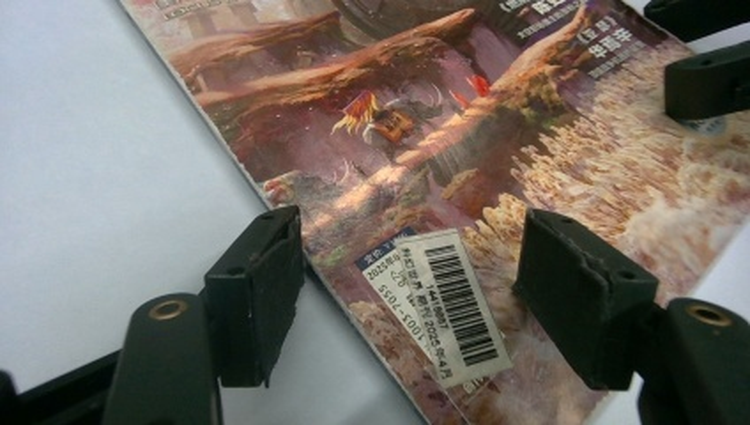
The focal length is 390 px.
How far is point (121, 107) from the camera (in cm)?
12.6
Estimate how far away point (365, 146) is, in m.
0.123
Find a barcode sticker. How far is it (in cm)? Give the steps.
Position in the image: (451, 307)
Edges: (429, 235), (476, 378)
Apparent size = sqrt((476 - 429)**2 + (378 - 235)**2) = 151 px
Real size ~ 3.9 cm
Depth = focal length * real size / apparent size = 390 * 3.9 / 151 = 10.1 cm
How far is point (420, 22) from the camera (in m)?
0.159
